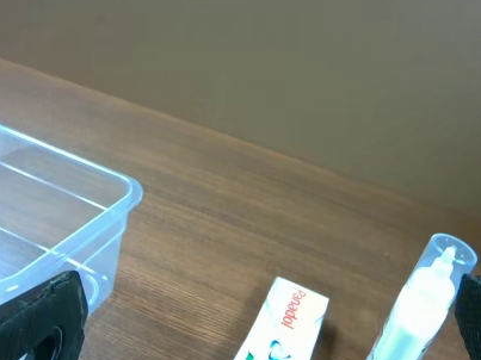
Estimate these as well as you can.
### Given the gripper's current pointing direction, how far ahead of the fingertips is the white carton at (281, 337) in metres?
0.130 m

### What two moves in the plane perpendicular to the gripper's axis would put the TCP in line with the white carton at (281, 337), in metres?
left 0.001 m; down 0.174 m

